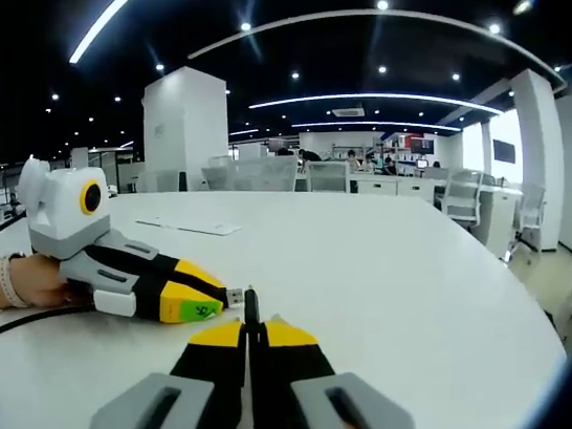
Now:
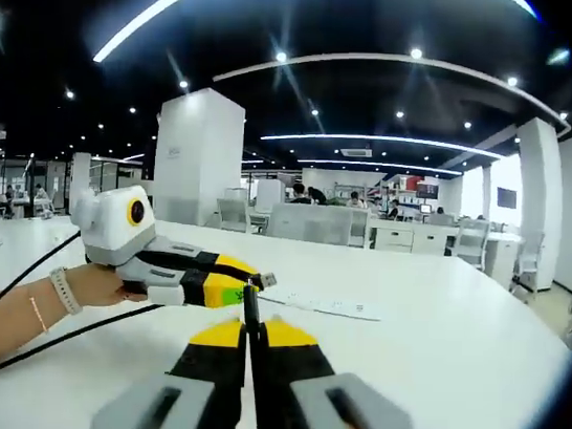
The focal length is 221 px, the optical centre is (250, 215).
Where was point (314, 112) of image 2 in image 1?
[296, 76]
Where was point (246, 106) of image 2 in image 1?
[226, 78]
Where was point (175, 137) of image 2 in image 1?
[159, 118]
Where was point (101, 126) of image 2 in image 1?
[91, 119]
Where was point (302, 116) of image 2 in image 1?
[285, 82]
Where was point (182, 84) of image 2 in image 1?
[159, 67]
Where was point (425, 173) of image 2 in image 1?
[424, 130]
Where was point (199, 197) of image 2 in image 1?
[186, 169]
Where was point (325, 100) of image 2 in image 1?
[305, 62]
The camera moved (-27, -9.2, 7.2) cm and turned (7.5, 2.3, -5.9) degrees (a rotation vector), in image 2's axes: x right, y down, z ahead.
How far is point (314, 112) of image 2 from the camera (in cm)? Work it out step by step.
In image 1: (296, 76)
Lens distortion: too large to triangulate
Depth: about 394.0 cm
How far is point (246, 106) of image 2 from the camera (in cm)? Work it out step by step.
In image 1: (226, 78)
Lens distortion: too large to triangulate
Depth: about 407.5 cm
